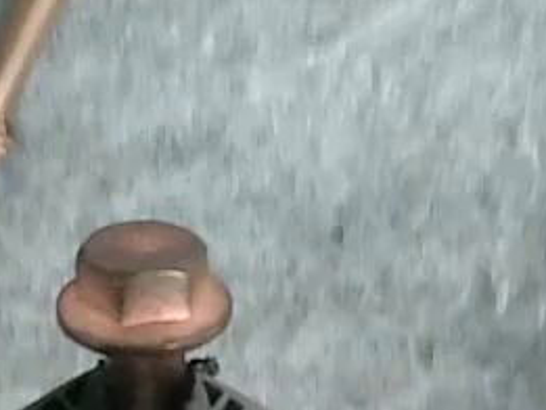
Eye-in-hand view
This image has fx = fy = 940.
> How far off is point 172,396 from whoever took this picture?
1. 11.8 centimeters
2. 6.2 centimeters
1
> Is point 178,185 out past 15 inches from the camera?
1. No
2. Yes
1
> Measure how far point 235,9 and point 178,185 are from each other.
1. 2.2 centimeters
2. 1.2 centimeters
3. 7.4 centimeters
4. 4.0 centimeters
4
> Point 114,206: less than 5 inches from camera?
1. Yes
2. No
2
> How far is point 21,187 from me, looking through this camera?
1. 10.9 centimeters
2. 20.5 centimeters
2
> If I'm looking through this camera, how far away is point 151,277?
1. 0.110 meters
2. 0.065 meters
1
